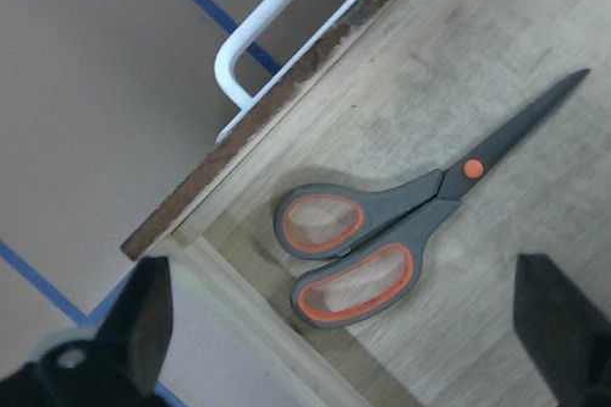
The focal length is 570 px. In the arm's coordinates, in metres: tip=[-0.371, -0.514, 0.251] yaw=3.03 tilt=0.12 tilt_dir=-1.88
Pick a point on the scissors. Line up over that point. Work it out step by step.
Scissors: pixel (374, 234)
Spot straight below the gripper: (325, 178)
Gap right in the image ~ 0.023 m
Gap up in the image ~ -0.028 m
Image right, in the arm's axes = (cos(yaw), sin(yaw)) = (cos(3.03), sin(3.03)) = (-0.994, 0.111)
Image up, in the arm's axes = (-sin(yaw), cos(yaw)) = (-0.111, -0.994)
Move = gap right * image right + gap up * image up = 0.023 * (-0.994, 0.111) + (-0.028) * (-0.111, -0.994) = (-0.020, 0.030) m
New position = tip + move = (-0.371, -0.514) + (-0.020, 0.030) = (-0.391, -0.484) m
Distance to move = sqrt((-0.020)**2 + 0.030**2) = 0.036 m
Already lined up (within 0.02 m)? 0.036 >= 0.02, so no
